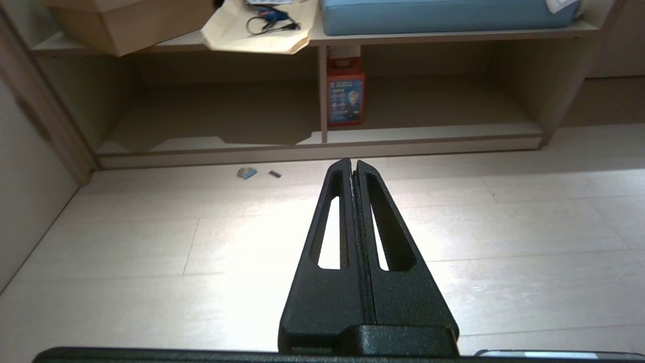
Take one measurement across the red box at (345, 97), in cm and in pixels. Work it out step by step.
Real span ≈ 23.1 cm
Edges: (345, 58), (345, 124)
Span in pixels = 124 - 58 = 66 px
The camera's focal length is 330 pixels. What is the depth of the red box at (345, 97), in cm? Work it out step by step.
Depth = focal length * real span / span in pixels = 330 * 23.1 / 66 = 115.5 cm
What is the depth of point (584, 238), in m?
0.922
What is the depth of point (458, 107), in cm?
130.4
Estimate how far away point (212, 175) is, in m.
1.141
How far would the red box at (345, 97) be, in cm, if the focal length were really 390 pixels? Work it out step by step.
Depth = focal length * real span / span in pixels = 390 * 23.1 / 66 = 136.5 cm
